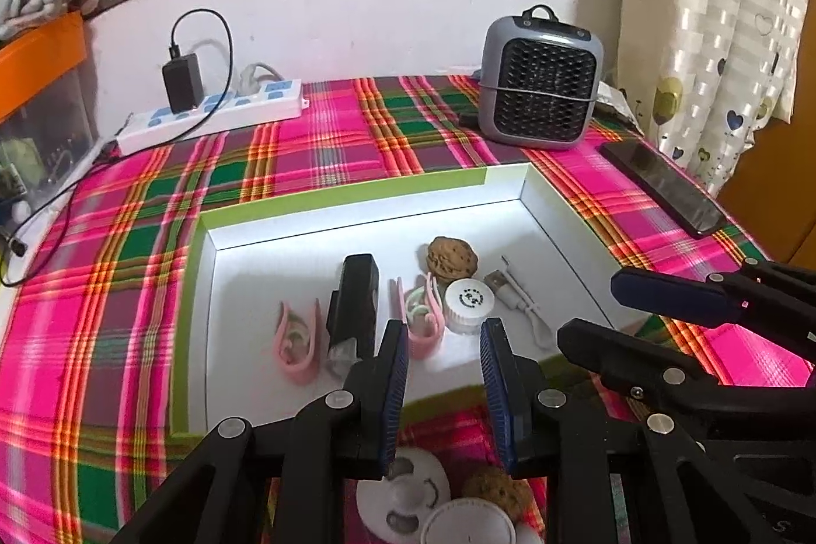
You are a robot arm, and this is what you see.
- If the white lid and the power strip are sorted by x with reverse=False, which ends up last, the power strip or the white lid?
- The white lid.
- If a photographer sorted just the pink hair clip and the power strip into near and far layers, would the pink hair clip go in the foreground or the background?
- The foreground.
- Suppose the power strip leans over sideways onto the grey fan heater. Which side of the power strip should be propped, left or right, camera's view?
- Right.
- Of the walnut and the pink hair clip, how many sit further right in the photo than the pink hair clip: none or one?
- One.
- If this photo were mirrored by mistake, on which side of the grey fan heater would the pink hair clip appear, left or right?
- Right.
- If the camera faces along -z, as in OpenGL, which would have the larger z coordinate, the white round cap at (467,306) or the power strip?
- The white round cap.
